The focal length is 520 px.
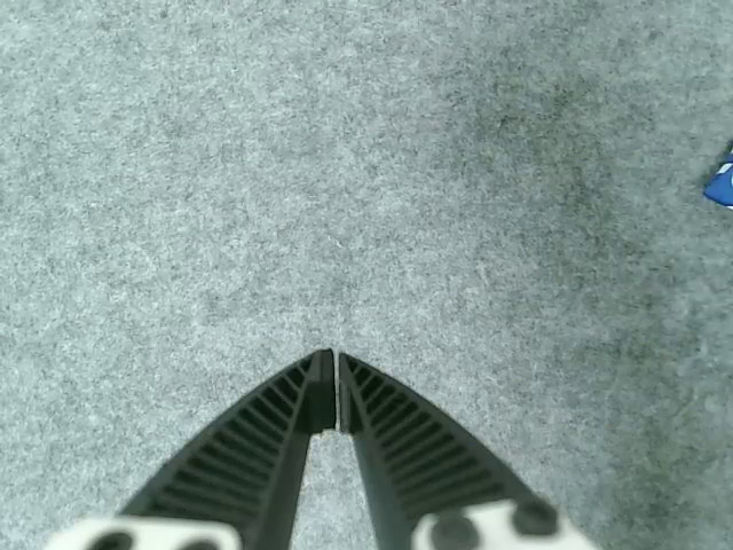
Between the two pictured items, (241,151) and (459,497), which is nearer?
(459,497)

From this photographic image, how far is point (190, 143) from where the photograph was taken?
11.31 inches

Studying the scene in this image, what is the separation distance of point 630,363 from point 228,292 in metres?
0.212

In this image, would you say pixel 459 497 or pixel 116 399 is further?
pixel 116 399

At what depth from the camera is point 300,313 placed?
0.280 m

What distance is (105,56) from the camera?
29.3 cm

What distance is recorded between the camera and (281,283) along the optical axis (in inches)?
11.08

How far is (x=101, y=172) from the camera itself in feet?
0.968

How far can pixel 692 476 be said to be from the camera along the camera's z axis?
0.255 m

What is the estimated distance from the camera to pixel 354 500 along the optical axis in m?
0.279

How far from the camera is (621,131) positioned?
0.843 feet

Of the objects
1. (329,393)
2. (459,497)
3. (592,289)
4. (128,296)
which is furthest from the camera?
(128,296)

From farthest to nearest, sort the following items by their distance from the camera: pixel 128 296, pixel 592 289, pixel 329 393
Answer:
pixel 128 296, pixel 592 289, pixel 329 393

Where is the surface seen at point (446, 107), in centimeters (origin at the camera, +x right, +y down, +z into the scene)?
(4.2, -8.8, 26.8)

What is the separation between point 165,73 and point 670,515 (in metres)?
0.352

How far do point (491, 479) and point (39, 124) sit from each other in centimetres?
32.3

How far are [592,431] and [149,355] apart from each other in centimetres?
24.1

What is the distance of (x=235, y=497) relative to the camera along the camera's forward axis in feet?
0.273

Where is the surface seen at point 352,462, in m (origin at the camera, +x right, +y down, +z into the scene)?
(-0.007, 0.100, 0.278)

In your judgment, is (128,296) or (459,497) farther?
(128,296)

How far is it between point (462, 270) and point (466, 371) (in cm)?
5.3

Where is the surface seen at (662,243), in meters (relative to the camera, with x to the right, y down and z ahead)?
(0.146, -0.016, 0.255)

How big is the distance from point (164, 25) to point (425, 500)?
0.969 ft
